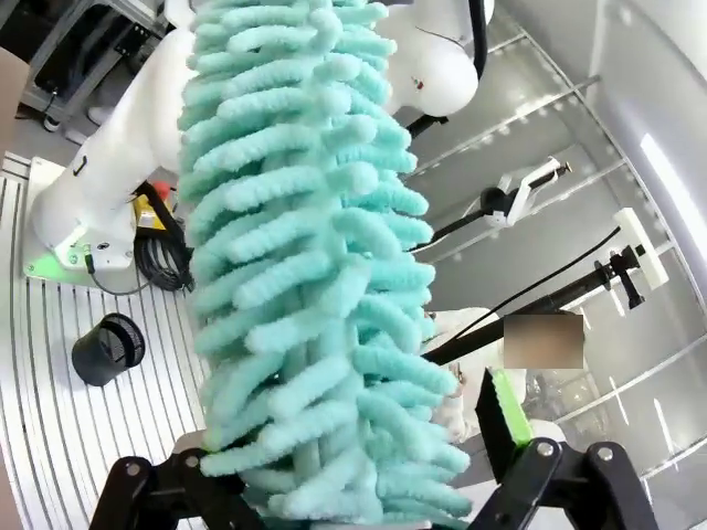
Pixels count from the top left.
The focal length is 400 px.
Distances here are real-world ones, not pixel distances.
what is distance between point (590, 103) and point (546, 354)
6 ft
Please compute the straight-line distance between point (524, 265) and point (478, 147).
3 ft
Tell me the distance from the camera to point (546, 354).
4 ft
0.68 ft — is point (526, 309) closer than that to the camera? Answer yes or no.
No
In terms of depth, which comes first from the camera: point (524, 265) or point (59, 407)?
Point (59, 407)
